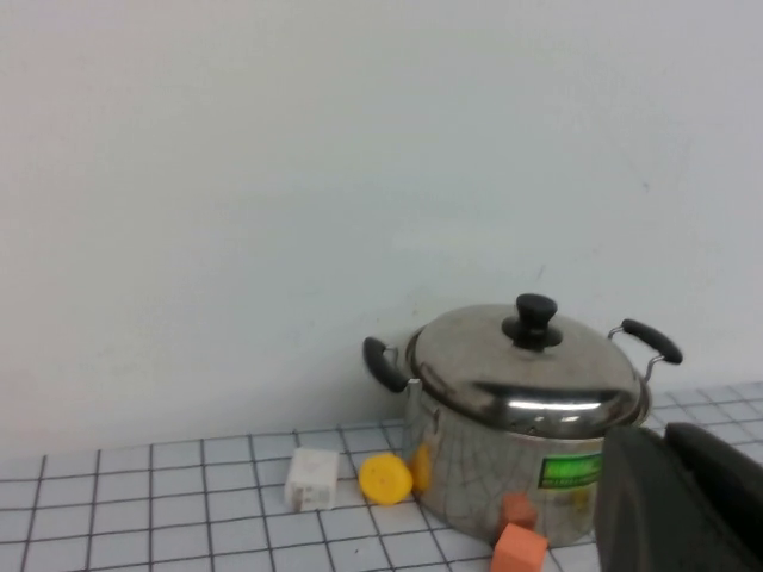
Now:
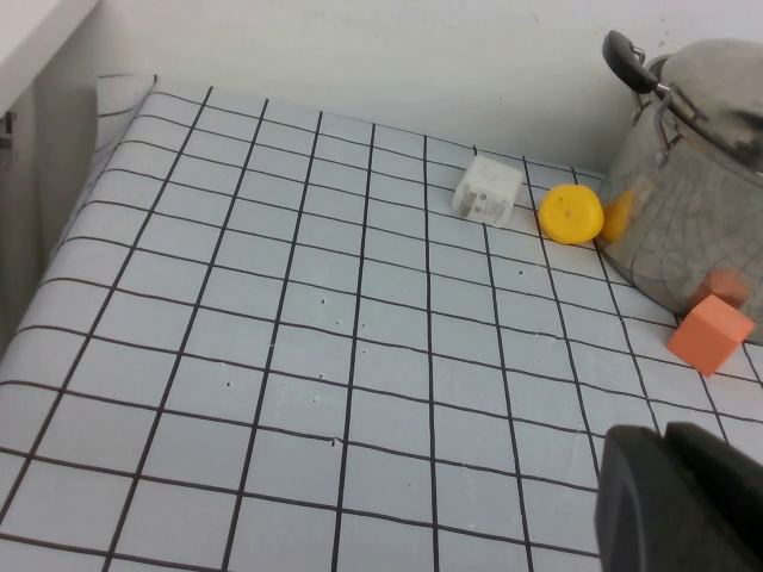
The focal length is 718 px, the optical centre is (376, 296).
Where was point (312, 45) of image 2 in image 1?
[131, 394]
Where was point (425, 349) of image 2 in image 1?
out of view
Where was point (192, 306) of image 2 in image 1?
out of view
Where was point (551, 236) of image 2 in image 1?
[376, 501]
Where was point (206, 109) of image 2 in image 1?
[44, 482]
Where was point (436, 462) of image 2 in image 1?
out of view
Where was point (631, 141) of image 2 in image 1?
[411, 411]
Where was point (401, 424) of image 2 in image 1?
out of view
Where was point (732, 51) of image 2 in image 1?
[461, 325]
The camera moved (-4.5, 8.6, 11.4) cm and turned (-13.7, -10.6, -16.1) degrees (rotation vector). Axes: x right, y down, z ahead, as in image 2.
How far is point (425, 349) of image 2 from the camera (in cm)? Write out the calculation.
Match in image 1: out of view, so can't triangulate
Depth ~ 43.4 cm
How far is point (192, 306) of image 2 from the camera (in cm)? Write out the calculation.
Match in image 1: out of view, so can't triangulate
Depth ~ 41.2 cm
